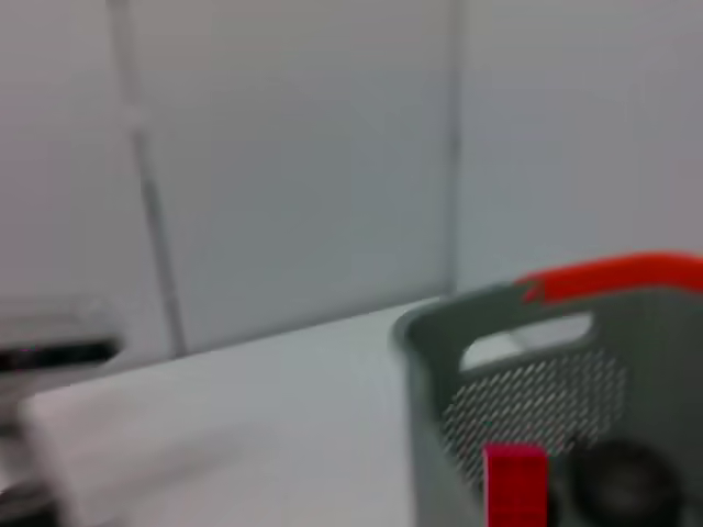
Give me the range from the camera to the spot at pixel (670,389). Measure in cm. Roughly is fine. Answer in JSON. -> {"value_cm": 52}
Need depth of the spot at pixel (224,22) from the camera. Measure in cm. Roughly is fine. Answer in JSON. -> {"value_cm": 69}
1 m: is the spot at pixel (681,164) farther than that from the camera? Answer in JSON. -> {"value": false}
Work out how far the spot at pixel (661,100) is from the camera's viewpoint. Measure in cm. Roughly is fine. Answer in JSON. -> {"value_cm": 53}
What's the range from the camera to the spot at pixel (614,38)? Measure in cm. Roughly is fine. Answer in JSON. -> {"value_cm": 56}
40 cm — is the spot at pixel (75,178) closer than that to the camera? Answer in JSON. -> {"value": false}
